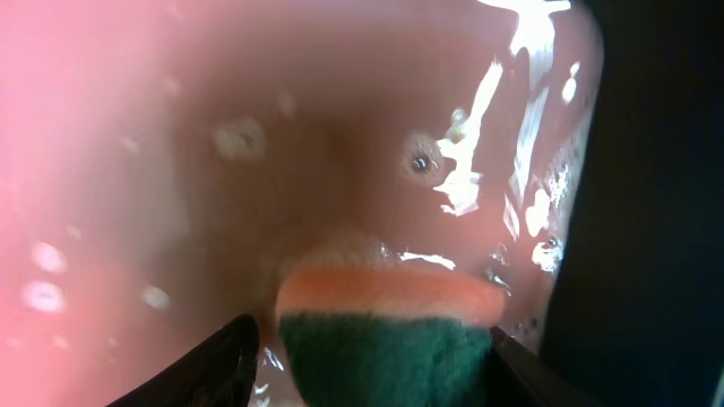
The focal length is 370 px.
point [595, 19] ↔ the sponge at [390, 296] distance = 3 inches
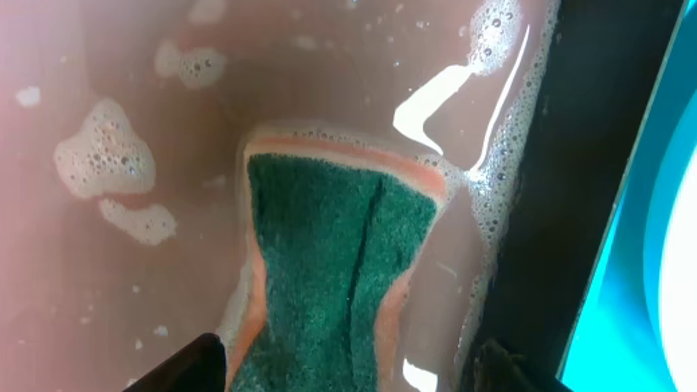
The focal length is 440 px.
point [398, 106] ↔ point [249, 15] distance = 2 inches
